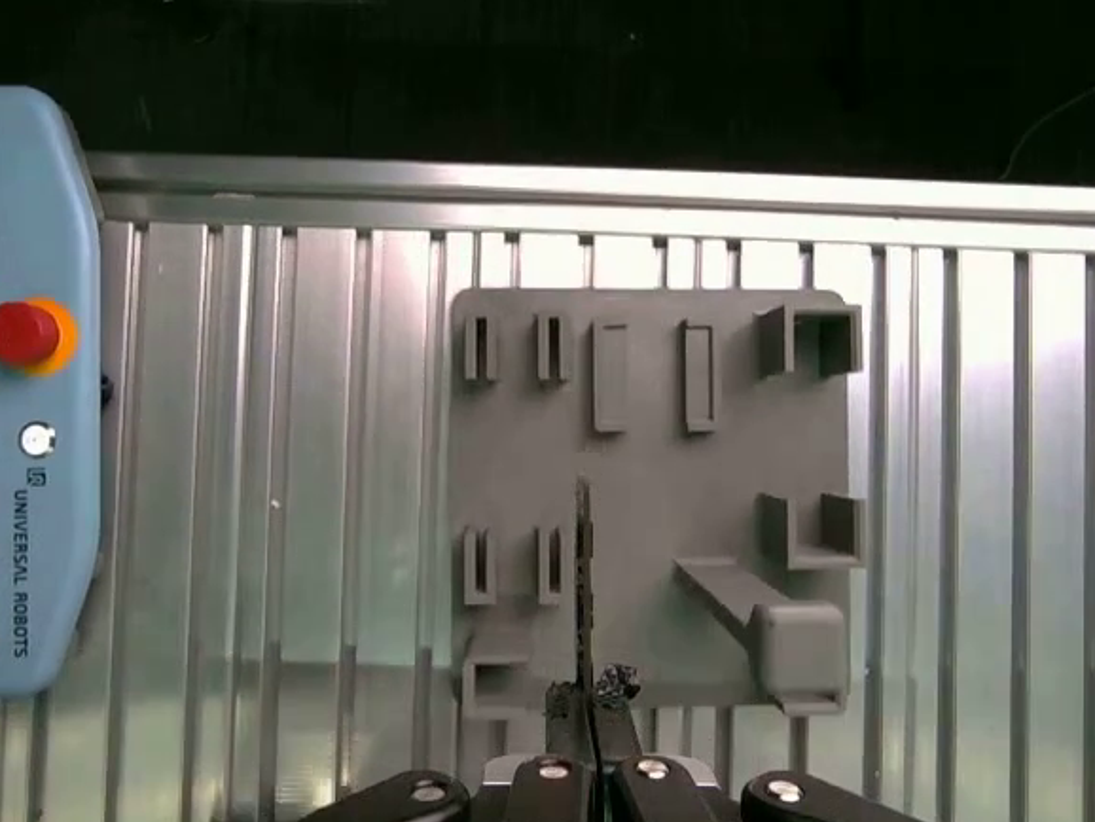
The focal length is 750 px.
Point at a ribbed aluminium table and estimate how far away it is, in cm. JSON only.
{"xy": [1035, 506], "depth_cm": 40.1}
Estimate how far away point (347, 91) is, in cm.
119.7
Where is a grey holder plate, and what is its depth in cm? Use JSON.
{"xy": [652, 485], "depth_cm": 39.1}
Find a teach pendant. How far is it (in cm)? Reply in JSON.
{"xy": [12, 394], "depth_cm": 35.6}
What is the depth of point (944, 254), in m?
0.407
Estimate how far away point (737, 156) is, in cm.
121.5
